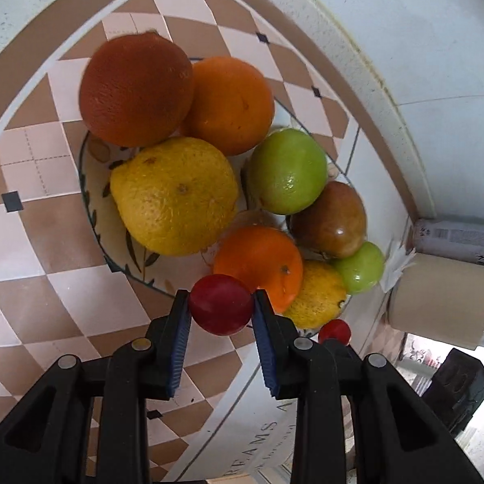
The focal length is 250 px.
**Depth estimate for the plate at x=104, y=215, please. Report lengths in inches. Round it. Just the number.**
5

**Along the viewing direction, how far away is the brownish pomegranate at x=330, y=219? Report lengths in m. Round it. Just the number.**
0.17

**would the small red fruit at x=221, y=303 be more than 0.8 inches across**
Yes

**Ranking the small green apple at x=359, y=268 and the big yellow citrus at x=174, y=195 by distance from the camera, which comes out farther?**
small green apple

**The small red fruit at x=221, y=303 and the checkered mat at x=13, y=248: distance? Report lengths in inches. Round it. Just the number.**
5

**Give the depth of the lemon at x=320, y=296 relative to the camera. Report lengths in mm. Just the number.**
168

